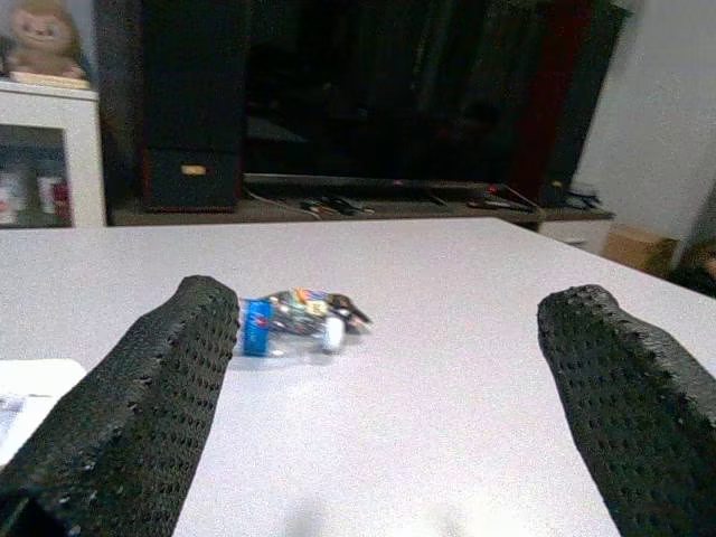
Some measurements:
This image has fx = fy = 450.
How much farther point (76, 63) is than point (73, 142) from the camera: 193 mm.
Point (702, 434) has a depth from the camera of 59 mm.
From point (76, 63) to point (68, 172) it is 370 mm.
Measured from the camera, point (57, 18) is 1067 mm away.
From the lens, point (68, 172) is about 955 mm away.
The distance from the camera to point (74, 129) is 932 mm.
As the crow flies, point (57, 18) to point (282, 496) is 1262 mm.
